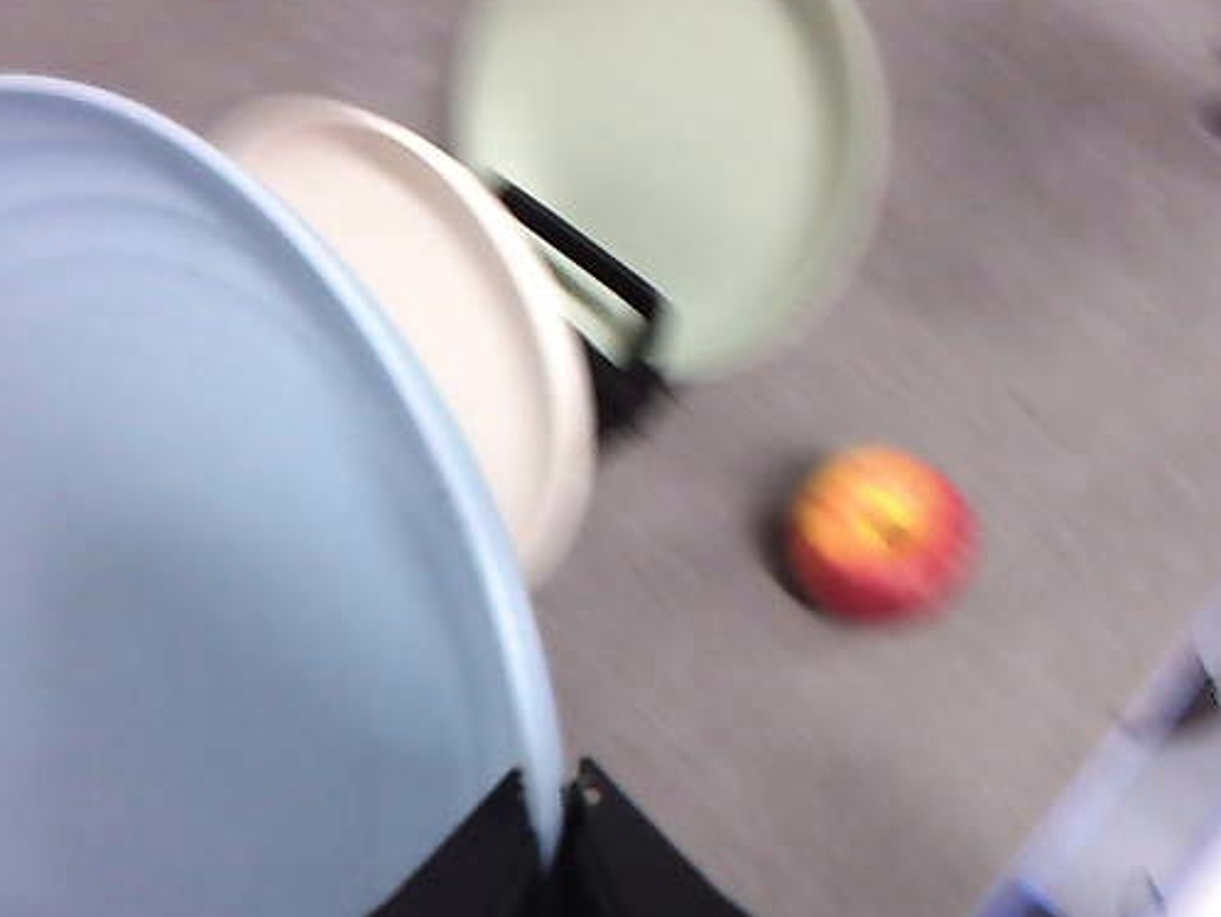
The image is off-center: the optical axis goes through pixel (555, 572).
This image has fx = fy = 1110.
Q1. Where in 3D space is the apple, relative to the camera? Use the camera axes x right, y down, z forward and give the answer in centimeters.
A1. (13.9, -1.7, 47.3)

